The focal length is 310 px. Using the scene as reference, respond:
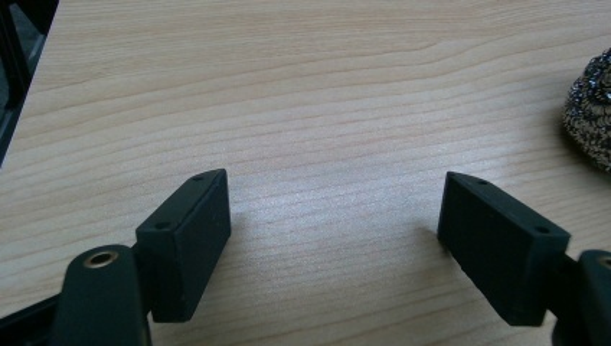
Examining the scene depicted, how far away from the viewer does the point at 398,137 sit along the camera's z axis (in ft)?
0.414

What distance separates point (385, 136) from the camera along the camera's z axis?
126mm

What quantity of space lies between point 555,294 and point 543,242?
1.1cm

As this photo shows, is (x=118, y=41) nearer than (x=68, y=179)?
No

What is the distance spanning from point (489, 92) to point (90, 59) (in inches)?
7.23

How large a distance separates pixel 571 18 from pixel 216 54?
186 millimetres

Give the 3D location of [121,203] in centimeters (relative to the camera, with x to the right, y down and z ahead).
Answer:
(-6.5, 1.1, 11.0)

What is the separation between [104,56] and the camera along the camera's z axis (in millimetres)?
146

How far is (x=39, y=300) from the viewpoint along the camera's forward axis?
9.2 centimetres

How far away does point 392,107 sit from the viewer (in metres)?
0.134

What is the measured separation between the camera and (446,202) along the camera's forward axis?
89mm

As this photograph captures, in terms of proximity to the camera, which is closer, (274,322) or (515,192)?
(274,322)

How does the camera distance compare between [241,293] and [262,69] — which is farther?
[262,69]

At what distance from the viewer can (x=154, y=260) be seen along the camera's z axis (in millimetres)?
61

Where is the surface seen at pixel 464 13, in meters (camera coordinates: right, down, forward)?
(0.085, -0.085, 0.166)

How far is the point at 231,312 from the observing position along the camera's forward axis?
3.67 inches

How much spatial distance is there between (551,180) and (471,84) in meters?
0.052

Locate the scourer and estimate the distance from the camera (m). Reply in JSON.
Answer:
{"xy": [591, 108], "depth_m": 0.108}
